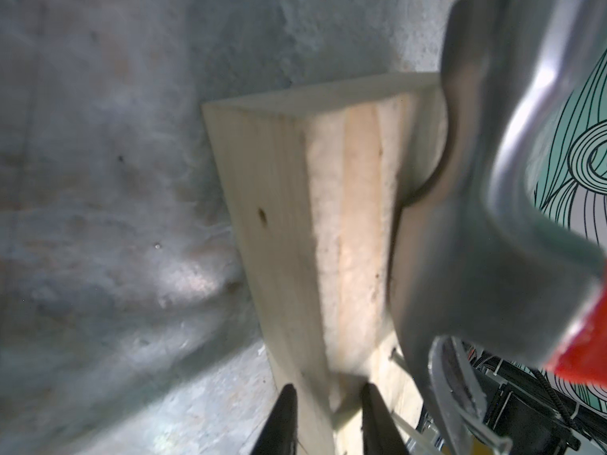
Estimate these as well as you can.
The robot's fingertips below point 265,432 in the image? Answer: no
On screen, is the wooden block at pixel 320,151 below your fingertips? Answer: no
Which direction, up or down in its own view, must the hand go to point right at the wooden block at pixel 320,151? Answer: up
